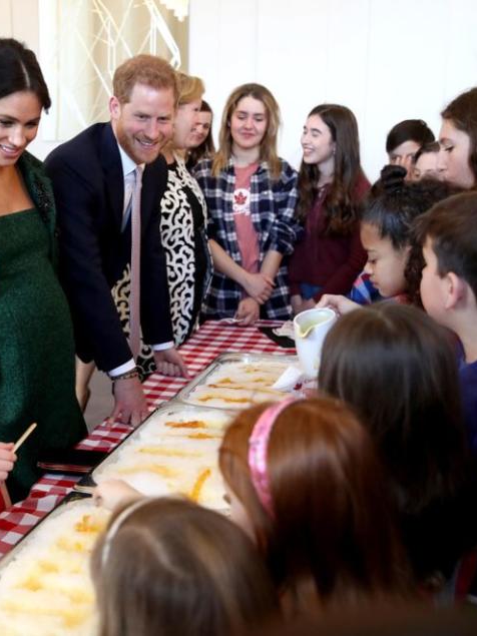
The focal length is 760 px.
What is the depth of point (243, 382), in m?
2.018
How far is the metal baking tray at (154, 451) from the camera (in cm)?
160.4
